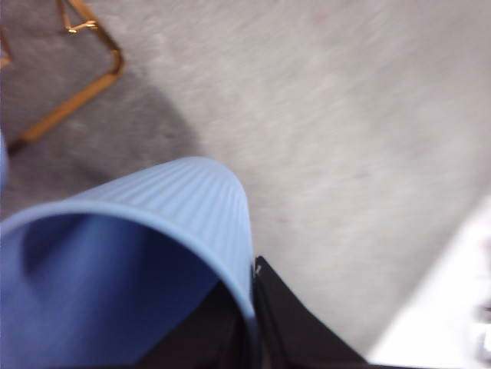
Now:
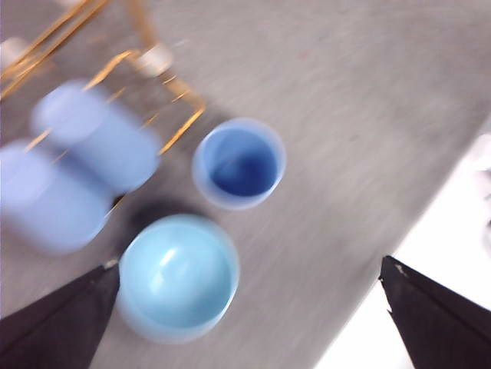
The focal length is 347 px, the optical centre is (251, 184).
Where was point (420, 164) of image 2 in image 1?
[427, 225]
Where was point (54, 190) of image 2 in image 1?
out of view
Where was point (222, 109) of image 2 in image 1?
[166, 83]
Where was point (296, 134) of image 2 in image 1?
[284, 156]
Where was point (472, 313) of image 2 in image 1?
on the gripper
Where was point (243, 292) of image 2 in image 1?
out of view
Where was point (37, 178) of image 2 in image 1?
out of view
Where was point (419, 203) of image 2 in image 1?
[416, 278]
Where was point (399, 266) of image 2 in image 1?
on the gripper
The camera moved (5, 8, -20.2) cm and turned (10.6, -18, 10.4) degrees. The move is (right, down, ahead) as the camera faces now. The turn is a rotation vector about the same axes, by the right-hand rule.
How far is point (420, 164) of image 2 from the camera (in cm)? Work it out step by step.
In image 1: (427, 225)
Lens distortion: small
Without the rotation = (427, 225) rotated by (-10.6, 18, -10.4) degrees = (621, 258)
Parallax in x = 621 − 420 = 201 px
Pixels from centre = 621 − 251 = 370 px
Depth = (focal length × move right − pixels from centre × move ahead) ÷ parallax = (347 × 5 − 370 × (-20.2)) ÷ 201 = (1735 − (-7474)) ÷ 201 = 9209 ÷ 201 = 45.8 cm
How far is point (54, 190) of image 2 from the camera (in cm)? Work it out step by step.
In image 1: out of view, so can't triangulate
Depth ≈ 29.0 cm
